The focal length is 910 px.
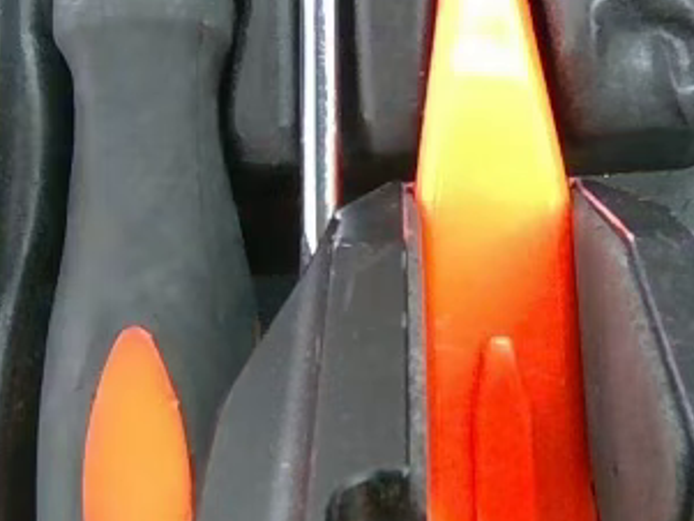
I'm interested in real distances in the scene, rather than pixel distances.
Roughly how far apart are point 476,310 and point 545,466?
16mm

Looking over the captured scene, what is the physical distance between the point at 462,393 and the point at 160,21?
5.2cm

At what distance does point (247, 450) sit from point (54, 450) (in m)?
0.037

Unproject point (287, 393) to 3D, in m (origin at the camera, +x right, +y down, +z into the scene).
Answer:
(-0.004, 0.010, 0.068)

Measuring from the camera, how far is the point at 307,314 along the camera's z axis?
0.247 feet

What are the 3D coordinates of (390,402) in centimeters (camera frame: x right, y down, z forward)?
(0.3, 1.0, 6.5)

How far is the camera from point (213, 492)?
0.063 metres

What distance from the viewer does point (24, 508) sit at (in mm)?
100

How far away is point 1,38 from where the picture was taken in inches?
4.14

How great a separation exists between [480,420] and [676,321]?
2.3cm

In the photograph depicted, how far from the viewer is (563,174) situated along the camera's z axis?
92 mm

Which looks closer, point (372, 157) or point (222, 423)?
point (222, 423)

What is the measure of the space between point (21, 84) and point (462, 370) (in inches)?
2.32

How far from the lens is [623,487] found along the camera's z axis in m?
0.073

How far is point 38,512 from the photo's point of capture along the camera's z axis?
0.313 ft

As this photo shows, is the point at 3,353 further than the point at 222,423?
Yes

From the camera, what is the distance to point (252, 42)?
0.335 ft

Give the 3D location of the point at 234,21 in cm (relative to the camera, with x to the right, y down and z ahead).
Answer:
(-1.3, -2.7, 10.3)

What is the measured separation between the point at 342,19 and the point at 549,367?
4.6 centimetres

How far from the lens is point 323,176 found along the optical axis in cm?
10.0
